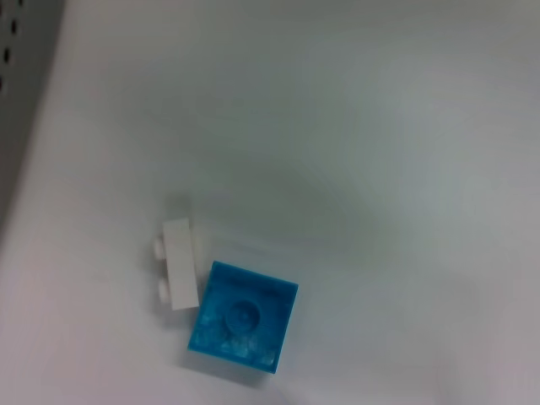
Q: When handing tools across in bottom-to-top image order, which of the blue block located at (245, 314) or the small pale block located at (177, 235) passes over first?
A: The blue block.
Q: Someone sees this photo directly on a screen. Which half, right or left, should they look at to find the small pale block located at (177, 235)?
A: Left.
